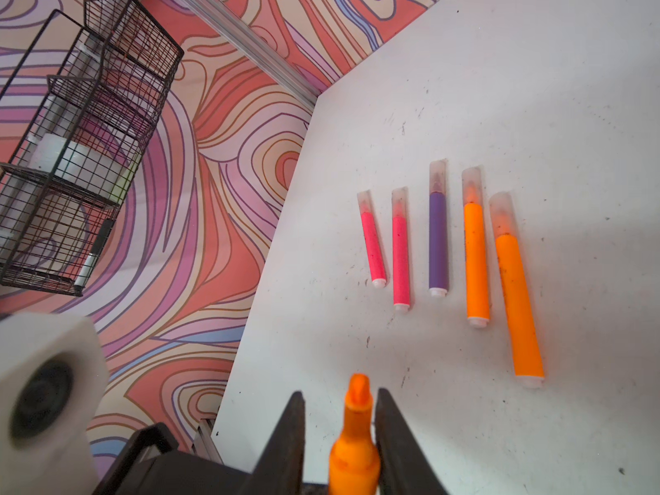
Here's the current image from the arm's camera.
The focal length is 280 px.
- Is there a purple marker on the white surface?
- Yes, a purple marker is lying on the white surface.
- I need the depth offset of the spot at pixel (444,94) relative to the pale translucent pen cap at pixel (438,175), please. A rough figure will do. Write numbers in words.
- Five centimetres.
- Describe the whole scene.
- Several colorful markers lie side by side on a scuffed white surface, with gripper fingers and an orange object at the bottom of the view. Behind the surface is a swirling pattern in pink, orange and purple, with a black wire rack holding some items at the upper left.
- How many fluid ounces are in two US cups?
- Two US cups hold 16 US fluid ounces.
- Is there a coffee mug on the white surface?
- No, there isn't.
